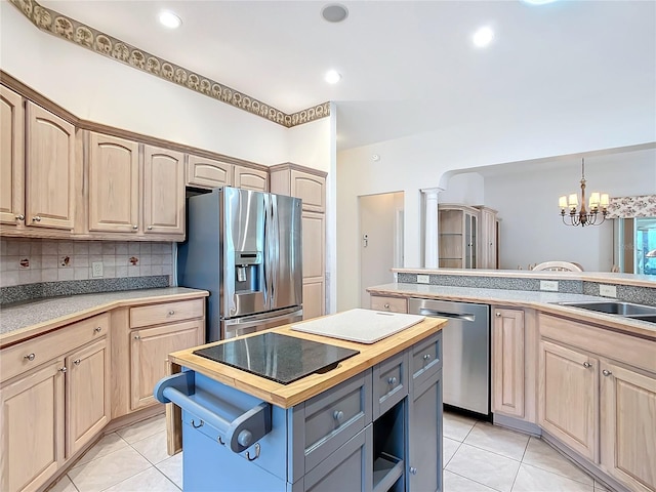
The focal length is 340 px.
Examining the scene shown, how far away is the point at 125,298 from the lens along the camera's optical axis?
7.70 ft

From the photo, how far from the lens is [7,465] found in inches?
57.2

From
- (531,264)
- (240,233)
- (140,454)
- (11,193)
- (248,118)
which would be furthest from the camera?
(531,264)

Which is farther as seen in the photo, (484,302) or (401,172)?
(401,172)

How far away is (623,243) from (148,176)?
295 inches

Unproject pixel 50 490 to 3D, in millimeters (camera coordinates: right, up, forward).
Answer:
(-1438, -1268, 1767)

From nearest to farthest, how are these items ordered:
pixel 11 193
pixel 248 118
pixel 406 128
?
pixel 11 193 < pixel 248 118 < pixel 406 128

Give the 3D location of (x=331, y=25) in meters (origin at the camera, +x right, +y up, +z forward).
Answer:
(0.03, 1.59, 2.46)

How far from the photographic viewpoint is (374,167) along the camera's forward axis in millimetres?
5078

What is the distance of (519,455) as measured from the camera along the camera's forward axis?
2.09 meters

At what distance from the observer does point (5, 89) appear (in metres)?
1.69

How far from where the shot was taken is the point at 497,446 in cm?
219

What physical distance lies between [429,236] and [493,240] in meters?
2.83

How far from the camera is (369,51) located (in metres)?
2.79

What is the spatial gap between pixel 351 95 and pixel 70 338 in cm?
319

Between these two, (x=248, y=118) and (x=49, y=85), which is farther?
(x=248, y=118)

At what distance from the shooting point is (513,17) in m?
2.37

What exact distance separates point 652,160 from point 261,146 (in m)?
6.65

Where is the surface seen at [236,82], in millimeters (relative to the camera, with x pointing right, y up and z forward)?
(-915, 1630, 3396)

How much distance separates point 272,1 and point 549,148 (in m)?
3.17

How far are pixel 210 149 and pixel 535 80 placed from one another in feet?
10.5

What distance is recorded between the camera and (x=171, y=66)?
10.1 feet

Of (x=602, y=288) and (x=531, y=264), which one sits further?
(x=531, y=264)
